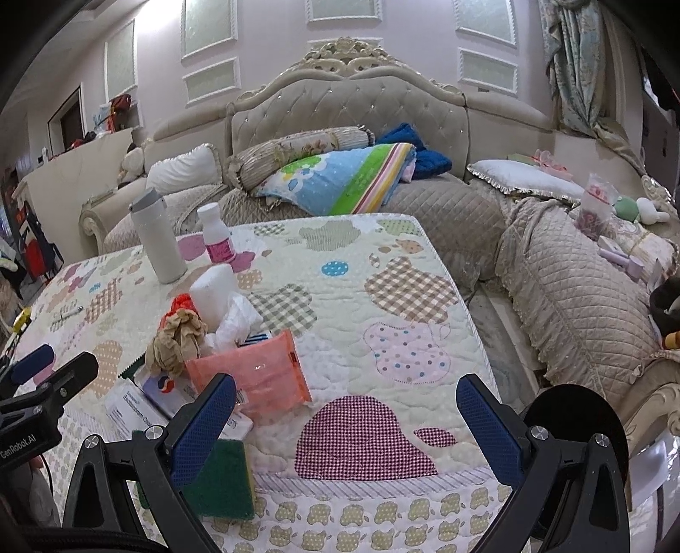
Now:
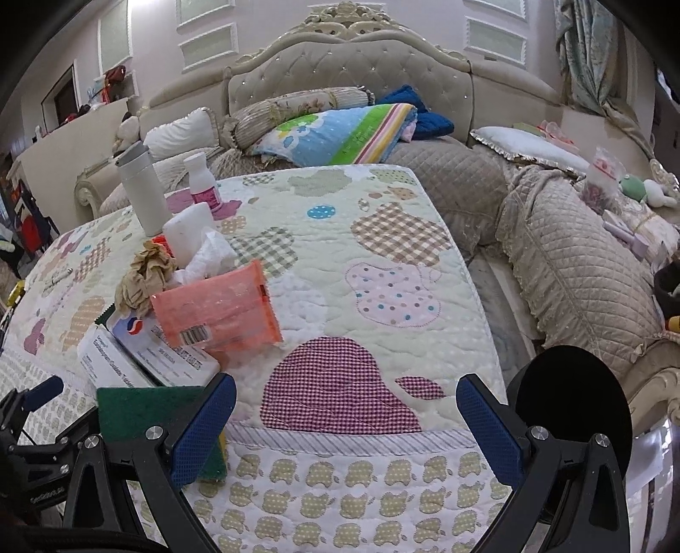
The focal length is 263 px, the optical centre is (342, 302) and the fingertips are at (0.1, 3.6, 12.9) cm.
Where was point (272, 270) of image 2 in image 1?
[293, 330]
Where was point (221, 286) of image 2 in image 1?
[255, 355]
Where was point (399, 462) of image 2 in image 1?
[419, 501]
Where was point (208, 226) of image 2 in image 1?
[234, 291]
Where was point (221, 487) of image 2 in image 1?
[262, 531]
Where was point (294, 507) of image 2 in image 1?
[330, 543]
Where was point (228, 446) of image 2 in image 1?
[266, 495]
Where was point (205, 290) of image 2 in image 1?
[240, 359]
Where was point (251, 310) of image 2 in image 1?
[284, 376]
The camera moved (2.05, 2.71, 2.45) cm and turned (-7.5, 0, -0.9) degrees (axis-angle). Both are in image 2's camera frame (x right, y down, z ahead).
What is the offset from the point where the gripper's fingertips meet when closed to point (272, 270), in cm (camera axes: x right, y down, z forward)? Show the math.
In image 1: (293, 330)
Lens distortion: small
With the camera's turn undone = (293, 330) rotated by (7.5, 0, 0.9) degrees = (293, 295)
Disparity in y = 295 - 270 = 25 px
Pixels from centre = 295 - 302 = -7 px
Depth = (focal length * move down - pixels from centre * move ahead) / disparity = (263 * 2.71 - (-7) * 2.45) / 25 = (712.73 - (-17.15)) / 25 = 729.88 / 25 = 29.2 cm
Right of the camera ≈ -8.0 cm
Down from the camera ≈ -3.6 cm
Offset = (right, down, depth) - fingertips = (-8.0, -3.6, 29.2) - (0.1, 3.6, 12.9) = (-8.1, -7.2, 16.3) cm
Between the fingers? no
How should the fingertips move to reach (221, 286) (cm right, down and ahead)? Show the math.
In image 1: (255, 355)
Lens distortion: too large to triangulate
Depth by eye ≈ 18.4 cm
Right of the camera ≈ -9.2 cm
Down from the camera ≈ -1.2 cm
Offset = (right, down, depth) - fingertips = (-9.2, -1.2, 18.4) - (0.1, 3.6, 12.9) = (-9.3, -4.8, 5.5) cm
Between the fingers? no
